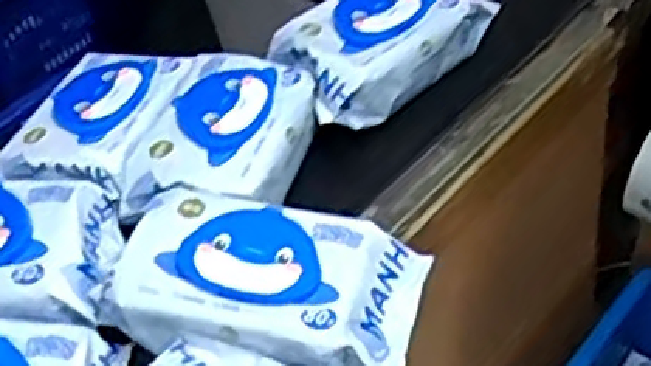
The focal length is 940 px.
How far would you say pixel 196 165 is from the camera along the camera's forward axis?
0.696 m

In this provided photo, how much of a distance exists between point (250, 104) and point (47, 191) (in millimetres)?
164

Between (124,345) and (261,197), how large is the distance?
14.0 cm

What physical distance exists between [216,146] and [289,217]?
0.311 ft

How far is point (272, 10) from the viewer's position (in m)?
1.627

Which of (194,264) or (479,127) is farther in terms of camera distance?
(479,127)

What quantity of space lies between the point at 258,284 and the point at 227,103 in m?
0.177

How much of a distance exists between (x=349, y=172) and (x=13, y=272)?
0.335m

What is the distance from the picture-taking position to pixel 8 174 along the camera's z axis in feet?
2.346

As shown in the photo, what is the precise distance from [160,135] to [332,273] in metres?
0.187

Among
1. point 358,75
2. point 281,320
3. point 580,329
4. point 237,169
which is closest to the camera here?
point 281,320

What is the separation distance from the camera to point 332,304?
614 mm

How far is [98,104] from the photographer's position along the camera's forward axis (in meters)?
0.748

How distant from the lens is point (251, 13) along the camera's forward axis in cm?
166.6

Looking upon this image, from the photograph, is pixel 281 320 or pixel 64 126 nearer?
pixel 281 320

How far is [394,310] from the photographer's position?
0.643 m

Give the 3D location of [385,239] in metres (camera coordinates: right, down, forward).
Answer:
(0.042, 0.039, 0.656)

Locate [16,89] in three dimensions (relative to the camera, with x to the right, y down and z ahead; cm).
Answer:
(-60.7, -18.5, 186.7)

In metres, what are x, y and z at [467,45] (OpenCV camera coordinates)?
(0.131, -0.127, 0.858)

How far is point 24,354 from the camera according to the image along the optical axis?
2.151 ft

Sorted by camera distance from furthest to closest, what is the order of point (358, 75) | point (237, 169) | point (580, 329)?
point (580, 329) > point (358, 75) > point (237, 169)

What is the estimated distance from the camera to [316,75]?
0.776m
